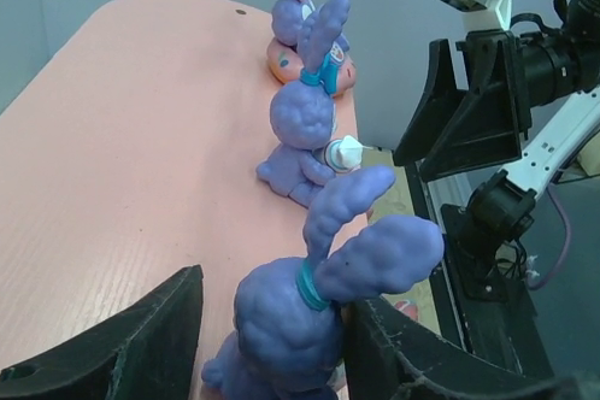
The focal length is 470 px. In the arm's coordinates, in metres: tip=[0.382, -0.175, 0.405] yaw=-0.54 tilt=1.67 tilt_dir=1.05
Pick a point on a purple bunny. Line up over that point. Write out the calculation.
Purple bunny: pixel (303, 110)
Spot straight below the gripper: (254, 333)
Error right in the image ≈ 0.009 m
Error up in the image ≈ 0.080 m
Image right, in the arm's axes = (cos(yaw), sin(yaw)) = (cos(-0.54), sin(-0.54)) = (0.858, -0.514)
Image up, in the arm's axes = (-sin(yaw), cos(yaw)) = (0.514, 0.858)
Move = error right × image right + error up × image up = 0.009 × (0.858, -0.514) + 0.080 × (0.514, 0.858) = (0.049, 0.064) m
Target = tip + move = (0.382, -0.175) + (0.049, 0.064) = (0.431, -0.111) m
Length of the move = √(0.049² + 0.064²) = 0.081 m
Already lined up (within 0.02 m)? 0.081 ≥ 0.02, so no
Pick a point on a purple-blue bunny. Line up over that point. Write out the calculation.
Purple-blue bunny: pixel (294, 5)
Spot straight below the gripper: (254, 333)
Error right in the image ≈ 0.005 m
Error up in the image ≈ 0.194 m
Image right, in the arm's axes = (cos(yaw), sin(yaw)) = (cos(-0.54), sin(-0.54)) = (0.858, -0.514)
Image up, in the arm's axes = (-sin(yaw), cos(yaw)) = (0.514, 0.858)
Move = error right × image right + error up × image up = 0.005 × (0.858, -0.514) + 0.194 × (0.514, 0.858) = (0.104, 0.164) m
Target = tip + move = (0.382, -0.175) + (0.104, 0.164) = (0.486, -0.011) m
Length of the move = √(0.104² + 0.164²) = 0.194 m
Already lined up (within 0.02 m)? 0.194 ≥ 0.02, so no
